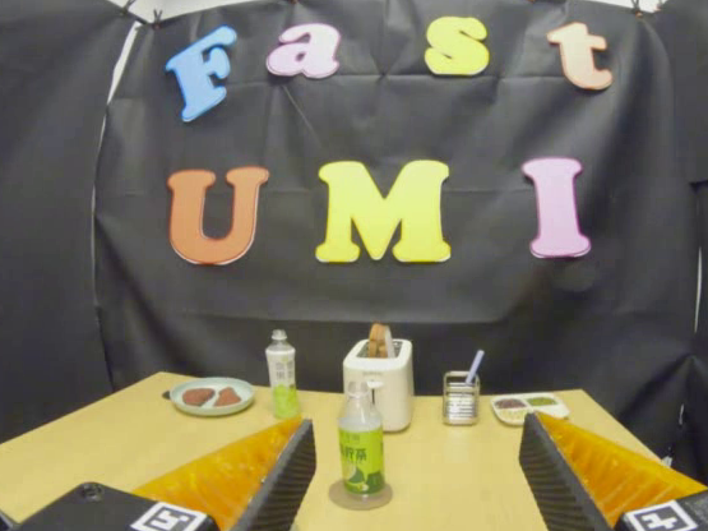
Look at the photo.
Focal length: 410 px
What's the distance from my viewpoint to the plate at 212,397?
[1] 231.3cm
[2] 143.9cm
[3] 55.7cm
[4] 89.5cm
[4] 89.5cm
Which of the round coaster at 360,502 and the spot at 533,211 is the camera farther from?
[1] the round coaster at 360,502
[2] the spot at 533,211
[2] the spot at 533,211
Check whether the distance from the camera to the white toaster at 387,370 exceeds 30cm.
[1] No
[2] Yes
[2] Yes
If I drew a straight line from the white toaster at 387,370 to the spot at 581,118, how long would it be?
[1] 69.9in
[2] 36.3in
[2] 36.3in
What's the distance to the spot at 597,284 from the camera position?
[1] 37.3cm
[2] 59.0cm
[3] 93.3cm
[3] 93.3cm
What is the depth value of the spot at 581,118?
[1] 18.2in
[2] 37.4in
[2] 37.4in
